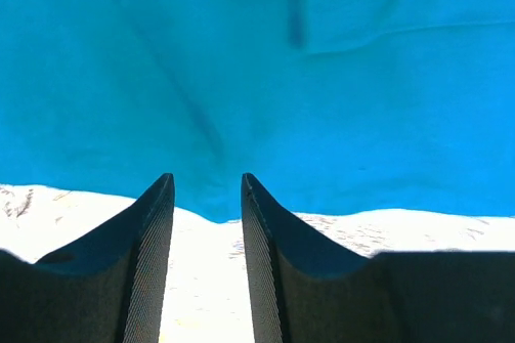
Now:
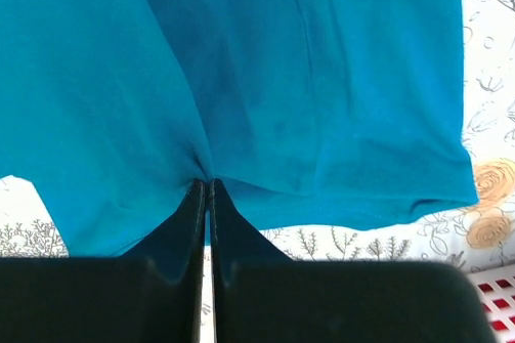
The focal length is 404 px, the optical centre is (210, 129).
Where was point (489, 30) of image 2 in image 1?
out of view
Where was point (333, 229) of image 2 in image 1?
out of view
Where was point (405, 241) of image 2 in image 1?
out of view
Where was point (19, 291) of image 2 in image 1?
on the gripper
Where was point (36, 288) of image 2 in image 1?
on the gripper
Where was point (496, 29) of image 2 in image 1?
out of view
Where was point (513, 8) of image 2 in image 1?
out of view
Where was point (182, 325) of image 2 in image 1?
on the gripper
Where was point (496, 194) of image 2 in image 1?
out of view
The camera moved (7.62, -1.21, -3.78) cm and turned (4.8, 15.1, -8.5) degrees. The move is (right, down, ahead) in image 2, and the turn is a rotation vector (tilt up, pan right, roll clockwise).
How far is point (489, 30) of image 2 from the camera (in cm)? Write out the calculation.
In image 1: out of view, so can't triangulate
Depth by eye ≈ 17.8 cm
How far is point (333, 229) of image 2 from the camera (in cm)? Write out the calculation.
In image 1: out of view, so can't triangulate
Depth by eye ≈ 23.8 cm
